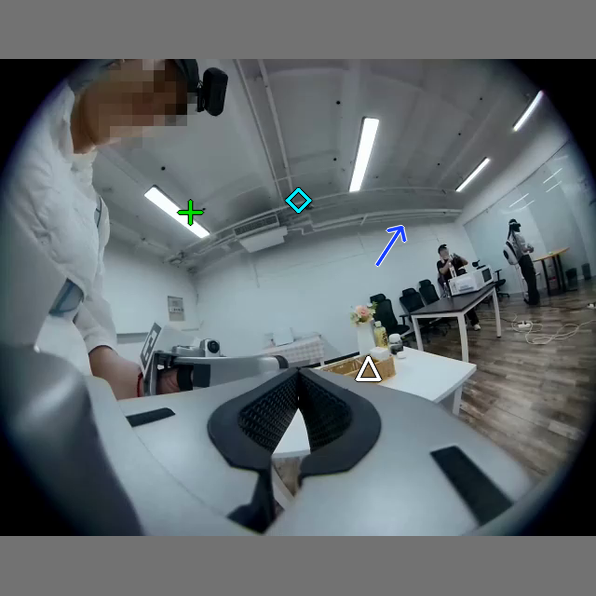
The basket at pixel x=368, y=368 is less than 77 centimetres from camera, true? yes
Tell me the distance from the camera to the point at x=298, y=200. 267 centimetres
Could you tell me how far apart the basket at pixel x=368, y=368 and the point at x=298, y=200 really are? 327 centimetres
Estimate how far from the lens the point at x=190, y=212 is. 194 centimetres
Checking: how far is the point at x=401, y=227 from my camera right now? 297 centimetres
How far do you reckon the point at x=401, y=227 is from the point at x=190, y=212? 481 centimetres
